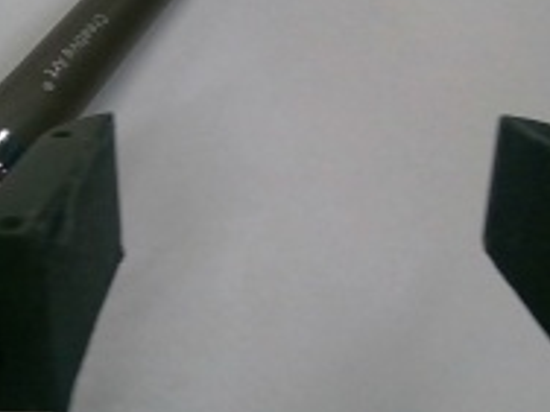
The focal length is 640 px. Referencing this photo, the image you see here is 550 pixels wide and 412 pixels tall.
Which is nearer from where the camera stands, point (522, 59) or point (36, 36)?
point (36, 36)

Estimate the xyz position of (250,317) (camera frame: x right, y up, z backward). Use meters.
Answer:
(-0.007, -0.028, -0.164)

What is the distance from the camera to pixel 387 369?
0.579 feet

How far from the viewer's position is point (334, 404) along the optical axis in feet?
0.544

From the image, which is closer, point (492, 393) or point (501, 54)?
point (492, 393)

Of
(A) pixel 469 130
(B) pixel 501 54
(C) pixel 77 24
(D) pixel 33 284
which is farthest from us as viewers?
(B) pixel 501 54

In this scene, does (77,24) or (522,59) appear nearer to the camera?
(77,24)

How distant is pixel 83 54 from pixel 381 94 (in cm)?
10.8

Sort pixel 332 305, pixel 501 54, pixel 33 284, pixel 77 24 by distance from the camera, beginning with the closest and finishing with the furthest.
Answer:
pixel 33 284
pixel 77 24
pixel 332 305
pixel 501 54

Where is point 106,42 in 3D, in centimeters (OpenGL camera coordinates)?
(-4.2, 4.1, -15.3)

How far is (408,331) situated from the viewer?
0.604ft

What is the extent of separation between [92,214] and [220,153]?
0.093 metres

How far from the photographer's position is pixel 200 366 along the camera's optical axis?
0.153m

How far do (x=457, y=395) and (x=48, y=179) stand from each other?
0.142 m

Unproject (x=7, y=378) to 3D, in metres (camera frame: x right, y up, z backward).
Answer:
(-0.031, -0.020, -0.072)

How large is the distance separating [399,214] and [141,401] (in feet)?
0.317

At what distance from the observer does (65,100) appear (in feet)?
0.463

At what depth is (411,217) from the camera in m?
0.201

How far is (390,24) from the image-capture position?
0.234 metres

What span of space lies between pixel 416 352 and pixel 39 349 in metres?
0.132

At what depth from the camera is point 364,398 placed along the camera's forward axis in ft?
0.557

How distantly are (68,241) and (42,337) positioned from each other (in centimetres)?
1.2

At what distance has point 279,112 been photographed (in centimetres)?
19.4
